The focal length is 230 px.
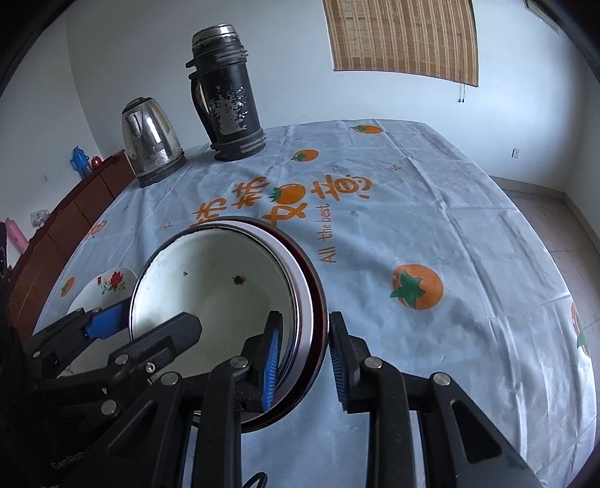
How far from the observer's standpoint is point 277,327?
0.102m

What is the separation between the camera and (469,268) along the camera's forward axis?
0.203 m

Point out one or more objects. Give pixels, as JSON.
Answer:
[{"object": "brown sideboard", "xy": [63, 225]}]

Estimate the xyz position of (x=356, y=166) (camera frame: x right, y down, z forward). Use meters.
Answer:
(0.095, -0.161, 0.373)

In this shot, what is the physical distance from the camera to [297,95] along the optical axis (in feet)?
4.505

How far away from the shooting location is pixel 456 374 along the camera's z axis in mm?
138

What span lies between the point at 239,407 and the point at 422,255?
22.7 cm

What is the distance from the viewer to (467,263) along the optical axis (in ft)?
0.680

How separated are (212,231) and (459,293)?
0.221m

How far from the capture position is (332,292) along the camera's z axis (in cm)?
21.2

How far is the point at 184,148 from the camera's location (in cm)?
171.3

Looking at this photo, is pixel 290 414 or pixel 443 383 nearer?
pixel 443 383

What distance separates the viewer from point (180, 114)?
1467mm

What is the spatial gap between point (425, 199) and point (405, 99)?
1.583 metres

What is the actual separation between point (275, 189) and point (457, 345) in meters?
0.319

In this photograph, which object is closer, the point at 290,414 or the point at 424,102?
the point at 290,414

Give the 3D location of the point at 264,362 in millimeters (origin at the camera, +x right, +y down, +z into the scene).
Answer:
(-14, 38, 79)

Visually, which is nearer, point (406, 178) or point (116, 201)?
point (406, 178)
